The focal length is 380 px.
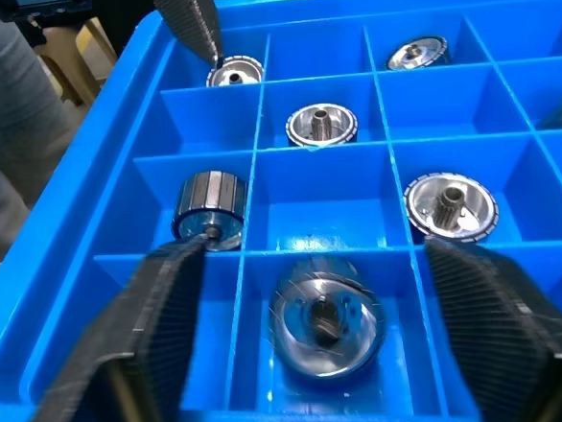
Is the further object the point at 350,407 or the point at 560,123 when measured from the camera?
the point at 560,123

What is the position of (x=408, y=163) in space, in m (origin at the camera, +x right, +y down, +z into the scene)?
(0.051, -0.019, 0.154)

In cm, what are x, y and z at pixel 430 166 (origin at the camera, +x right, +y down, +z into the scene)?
(6.0, -1.8, 15.4)

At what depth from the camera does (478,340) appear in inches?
3.01

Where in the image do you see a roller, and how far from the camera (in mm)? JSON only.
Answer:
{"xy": [325, 318], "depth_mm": 114}

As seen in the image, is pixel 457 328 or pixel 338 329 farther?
pixel 338 329

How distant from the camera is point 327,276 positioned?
118 mm

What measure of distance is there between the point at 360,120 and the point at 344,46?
46 millimetres

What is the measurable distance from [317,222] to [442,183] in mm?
53

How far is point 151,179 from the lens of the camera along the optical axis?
0.531 ft

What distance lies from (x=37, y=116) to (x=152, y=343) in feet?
2.37

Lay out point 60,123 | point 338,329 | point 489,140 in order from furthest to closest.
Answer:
point 60,123
point 489,140
point 338,329

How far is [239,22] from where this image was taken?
0.20m

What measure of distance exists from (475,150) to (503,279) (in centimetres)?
8.8

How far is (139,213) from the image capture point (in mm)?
156

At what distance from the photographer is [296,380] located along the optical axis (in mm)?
124

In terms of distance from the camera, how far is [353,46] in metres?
0.20

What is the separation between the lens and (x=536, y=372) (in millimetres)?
61
